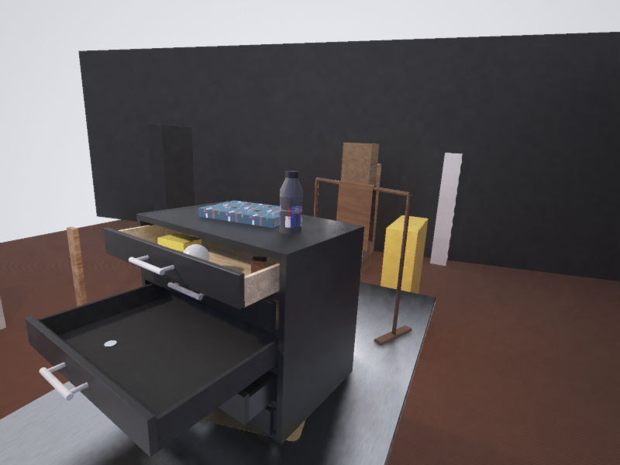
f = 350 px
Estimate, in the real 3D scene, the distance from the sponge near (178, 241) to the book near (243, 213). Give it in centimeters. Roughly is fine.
approx. 17 cm
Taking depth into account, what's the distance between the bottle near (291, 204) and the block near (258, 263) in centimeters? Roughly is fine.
approx. 15 cm
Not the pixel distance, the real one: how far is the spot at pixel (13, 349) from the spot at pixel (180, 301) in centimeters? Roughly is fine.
approx. 204 cm
